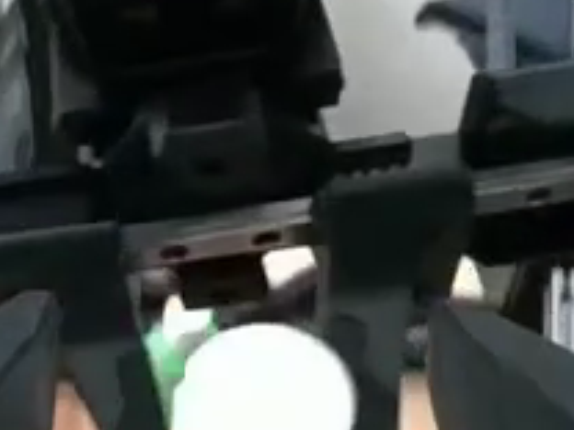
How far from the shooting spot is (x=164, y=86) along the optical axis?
0.612 feet

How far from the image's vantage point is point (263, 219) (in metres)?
0.193

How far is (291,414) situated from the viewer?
0.474 ft

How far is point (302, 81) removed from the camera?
190mm

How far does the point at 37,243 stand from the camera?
0.554 feet

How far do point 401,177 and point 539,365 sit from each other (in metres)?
0.093

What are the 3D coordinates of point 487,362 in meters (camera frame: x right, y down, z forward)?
(0.020, 0.015, 0.093)

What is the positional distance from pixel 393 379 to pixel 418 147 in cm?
5.3

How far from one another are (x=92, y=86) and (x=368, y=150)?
0.060 m

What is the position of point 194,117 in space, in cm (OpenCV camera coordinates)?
(-2.0, -2.0, 18.4)

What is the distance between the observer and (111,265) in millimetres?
170

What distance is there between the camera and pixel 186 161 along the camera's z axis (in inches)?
7.24

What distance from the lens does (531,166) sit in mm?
195

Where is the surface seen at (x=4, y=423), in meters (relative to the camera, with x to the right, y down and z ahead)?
(-0.026, 0.019, 0.080)

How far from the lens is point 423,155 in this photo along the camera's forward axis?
196 mm
